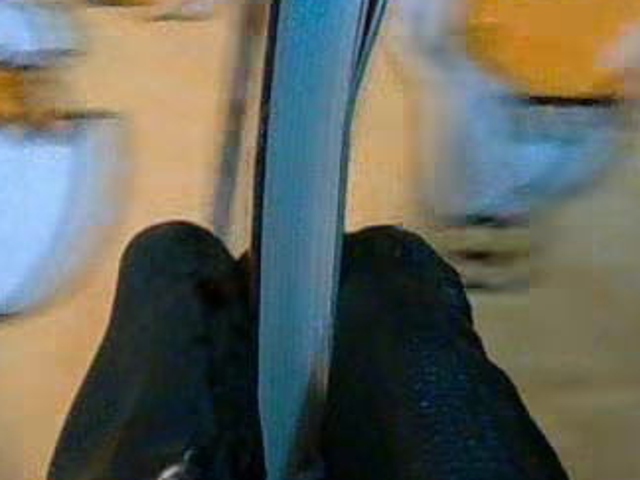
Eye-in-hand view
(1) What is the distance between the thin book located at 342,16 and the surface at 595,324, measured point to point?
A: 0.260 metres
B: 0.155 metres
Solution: A
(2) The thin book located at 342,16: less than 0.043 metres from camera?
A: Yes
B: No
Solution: B
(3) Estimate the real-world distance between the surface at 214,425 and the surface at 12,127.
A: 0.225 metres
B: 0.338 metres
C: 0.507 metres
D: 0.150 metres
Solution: B
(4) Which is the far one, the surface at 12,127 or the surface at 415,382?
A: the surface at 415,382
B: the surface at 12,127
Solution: B
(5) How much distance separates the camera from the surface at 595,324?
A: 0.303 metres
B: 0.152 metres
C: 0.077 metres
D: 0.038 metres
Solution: A
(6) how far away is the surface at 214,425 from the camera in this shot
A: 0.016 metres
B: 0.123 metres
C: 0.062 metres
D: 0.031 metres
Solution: C
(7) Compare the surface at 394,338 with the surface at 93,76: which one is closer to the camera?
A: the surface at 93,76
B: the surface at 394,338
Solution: B
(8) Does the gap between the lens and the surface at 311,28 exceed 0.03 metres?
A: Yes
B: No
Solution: A
